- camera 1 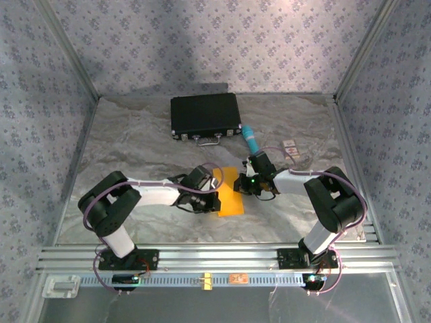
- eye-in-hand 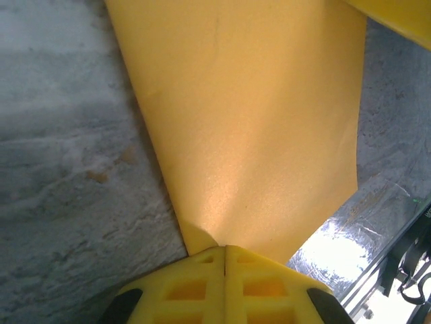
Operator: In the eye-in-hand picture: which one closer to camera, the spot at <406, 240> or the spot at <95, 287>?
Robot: That would be the spot at <95, 287>.
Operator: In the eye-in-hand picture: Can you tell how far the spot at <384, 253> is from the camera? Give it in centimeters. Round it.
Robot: The depth is 24 cm.
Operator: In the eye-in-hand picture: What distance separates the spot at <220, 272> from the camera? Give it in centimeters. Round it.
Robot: I'd estimate 7 cm.
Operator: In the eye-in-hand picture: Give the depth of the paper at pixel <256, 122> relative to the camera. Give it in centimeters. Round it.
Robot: That's 8 cm.
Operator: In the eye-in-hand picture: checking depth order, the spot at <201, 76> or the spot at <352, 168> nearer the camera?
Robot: The spot at <201, 76>.
